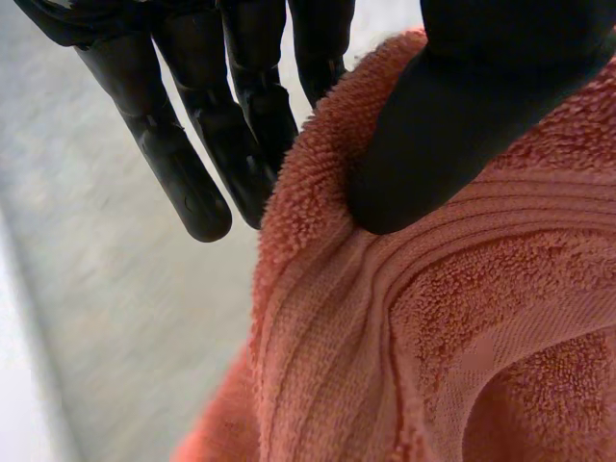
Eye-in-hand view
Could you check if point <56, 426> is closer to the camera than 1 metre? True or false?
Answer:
True.
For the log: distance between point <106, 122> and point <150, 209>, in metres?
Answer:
~0.209 metres.
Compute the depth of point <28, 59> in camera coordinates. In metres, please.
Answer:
~0.752 metres.
